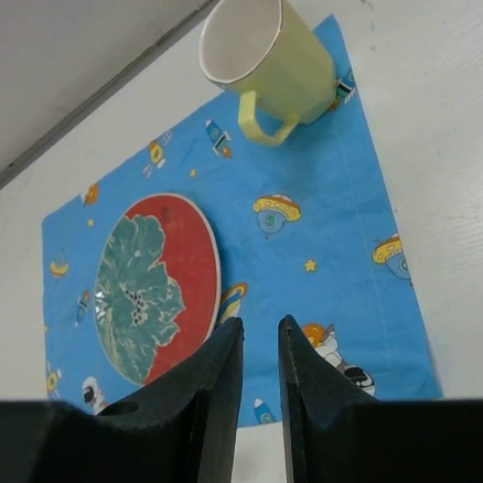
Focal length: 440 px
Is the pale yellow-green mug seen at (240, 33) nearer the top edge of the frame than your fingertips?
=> yes
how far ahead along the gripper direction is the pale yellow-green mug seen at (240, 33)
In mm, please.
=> 297 mm
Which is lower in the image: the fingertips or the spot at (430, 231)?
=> the fingertips
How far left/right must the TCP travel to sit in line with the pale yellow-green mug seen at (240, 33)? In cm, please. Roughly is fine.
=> 2 cm left
